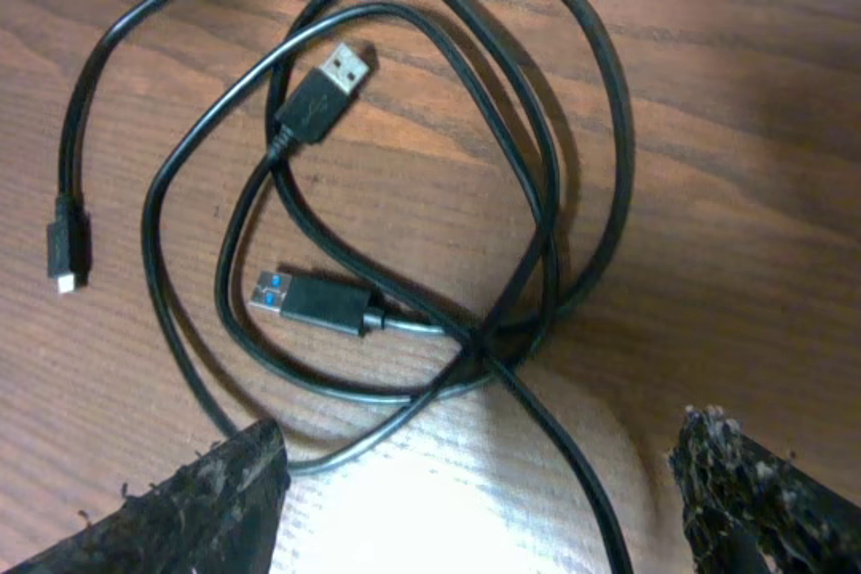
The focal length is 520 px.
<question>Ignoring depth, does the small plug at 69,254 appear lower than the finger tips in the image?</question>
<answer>no</answer>
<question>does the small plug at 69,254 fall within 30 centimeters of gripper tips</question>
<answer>yes</answer>
